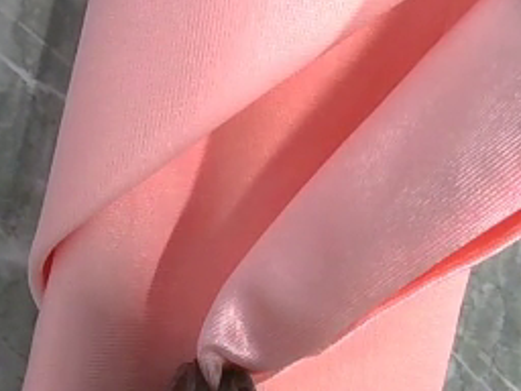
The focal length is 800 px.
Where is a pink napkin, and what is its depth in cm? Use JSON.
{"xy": [340, 90], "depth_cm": 14.0}
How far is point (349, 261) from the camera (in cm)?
12.0
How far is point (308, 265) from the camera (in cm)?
12.4
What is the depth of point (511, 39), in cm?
11.4
